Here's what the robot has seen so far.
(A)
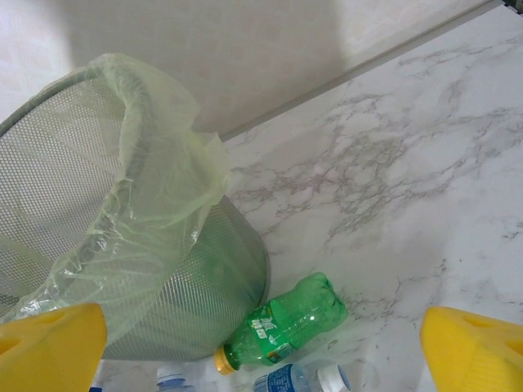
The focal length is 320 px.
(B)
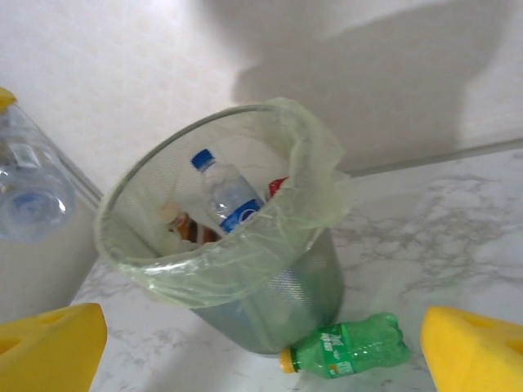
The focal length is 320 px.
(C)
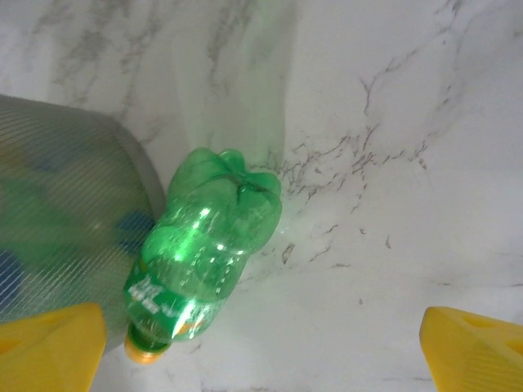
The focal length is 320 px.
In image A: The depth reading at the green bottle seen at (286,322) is 34 centimeters.
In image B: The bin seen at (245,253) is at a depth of 28 centimeters.
